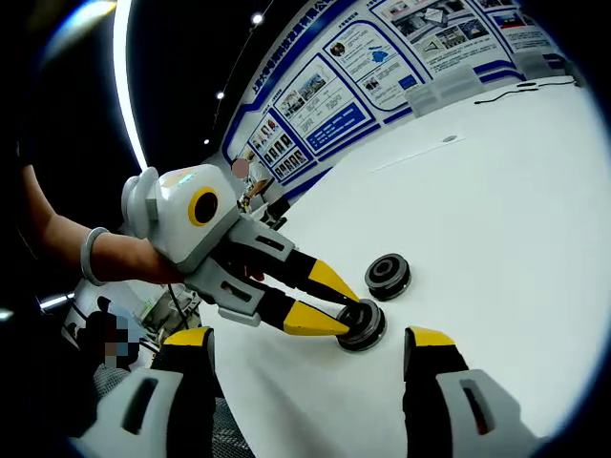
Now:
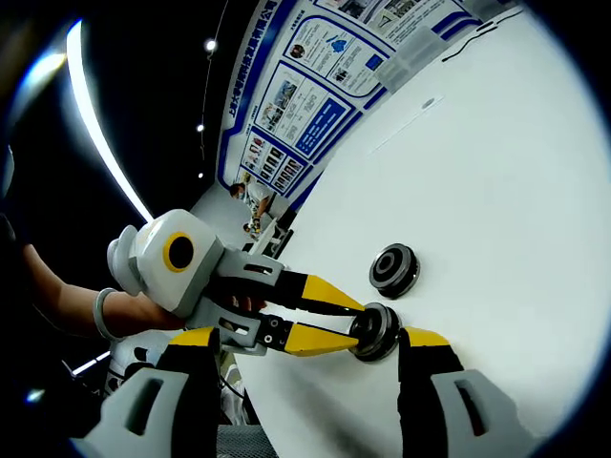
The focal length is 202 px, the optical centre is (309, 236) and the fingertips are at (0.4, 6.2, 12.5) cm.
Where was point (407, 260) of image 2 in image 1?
[402, 270]
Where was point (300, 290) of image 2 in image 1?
[307, 271]
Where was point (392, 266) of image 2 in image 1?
[389, 272]
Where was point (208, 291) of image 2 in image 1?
[215, 252]
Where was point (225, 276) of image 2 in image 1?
[236, 242]
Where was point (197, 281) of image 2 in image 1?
[209, 240]
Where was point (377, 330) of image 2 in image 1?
[366, 324]
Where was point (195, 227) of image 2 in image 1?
[223, 187]
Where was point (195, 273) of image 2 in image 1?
[209, 231]
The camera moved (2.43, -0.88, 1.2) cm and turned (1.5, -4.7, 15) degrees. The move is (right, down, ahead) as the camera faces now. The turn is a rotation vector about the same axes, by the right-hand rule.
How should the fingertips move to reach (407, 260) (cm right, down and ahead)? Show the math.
Match in image 1: (402, 270)
Lens distortion: too large to triangulate
Depth ≈ 13.8 cm
Right of the camera ≈ 7.3 cm
Down from the camera ≈ 1.8 cm
Offset = (right, down, depth) − fingertips = (7.3, 1.8, 13.8) − (0.4, 6.2, 12.5) = (6.9, -4.4, 1.3) cm
If I closed now, would that point be between the fingertips? no
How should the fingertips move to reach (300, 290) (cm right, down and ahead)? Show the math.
Match in image 1: (307, 271)
Lens distortion: small
With the camera's turn undone = (307, 271) rotated by (-1.5, 4.7, -15) degrees = (333, 274)
Parallax in x = 333 − 300 = 33 px
Pixels from centre = 333 − 309 = 24 px
Depth = (focal length × move right − pixels from centre × move ahead) / parallax = (202 × 2.43 − 24 × 1.2) / 33 = (490.86 − 28.8) / 33 = 462.06 / 33 = 14.0 cm
Right of the camera ≈ -0.6 cm
Down from the camera ≈ 3.9 cm
Offset = (right, down, depth) − fingertips = (-0.6, 3.9, 14.0) − (0.4, 6.2, 12.5) = (-1.0, -2.3, 1.5) cm
If I closed now, would that point be between the fingertips? no
